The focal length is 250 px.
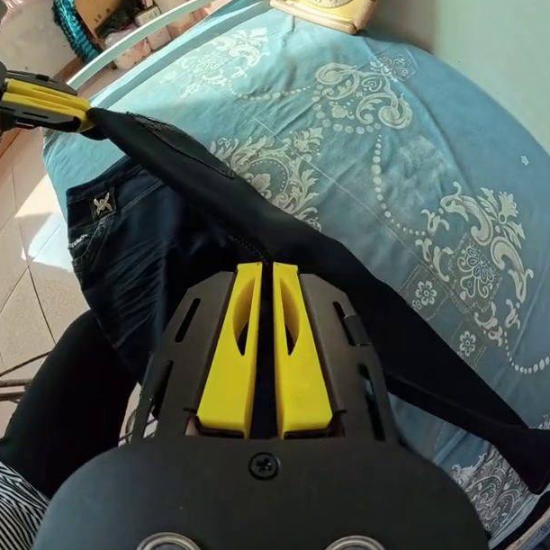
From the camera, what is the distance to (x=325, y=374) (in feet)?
0.236

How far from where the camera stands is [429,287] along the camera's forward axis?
0.351 metres

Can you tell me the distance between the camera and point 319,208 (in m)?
0.392

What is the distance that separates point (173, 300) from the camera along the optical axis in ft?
1.136

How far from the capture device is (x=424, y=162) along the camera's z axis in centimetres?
39.2

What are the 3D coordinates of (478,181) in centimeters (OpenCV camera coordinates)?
(39.3, -17.7, 37.4)

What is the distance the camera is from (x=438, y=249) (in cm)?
36.1

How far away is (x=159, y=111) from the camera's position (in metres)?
0.470

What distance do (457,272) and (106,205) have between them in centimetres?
63.7

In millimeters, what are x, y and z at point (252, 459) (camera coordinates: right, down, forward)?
(-5, 40, 47)

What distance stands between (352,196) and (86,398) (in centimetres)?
54.1

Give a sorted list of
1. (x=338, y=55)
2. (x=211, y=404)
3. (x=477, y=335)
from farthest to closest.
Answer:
(x=338, y=55) > (x=477, y=335) > (x=211, y=404)

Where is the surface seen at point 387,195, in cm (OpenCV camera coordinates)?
(18.9, -13.1, 38.6)

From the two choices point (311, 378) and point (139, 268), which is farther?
point (139, 268)

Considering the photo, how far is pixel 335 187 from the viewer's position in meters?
0.397

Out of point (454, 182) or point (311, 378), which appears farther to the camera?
point (454, 182)

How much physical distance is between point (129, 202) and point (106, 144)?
0.214 m

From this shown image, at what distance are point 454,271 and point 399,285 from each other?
0.105 m

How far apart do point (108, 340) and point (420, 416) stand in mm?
502

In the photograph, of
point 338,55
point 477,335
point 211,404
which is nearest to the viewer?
point 211,404

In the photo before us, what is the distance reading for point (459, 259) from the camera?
35.5cm

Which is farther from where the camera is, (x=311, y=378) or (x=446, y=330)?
(x=446, y=330)

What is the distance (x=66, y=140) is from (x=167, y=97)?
0.320 meters
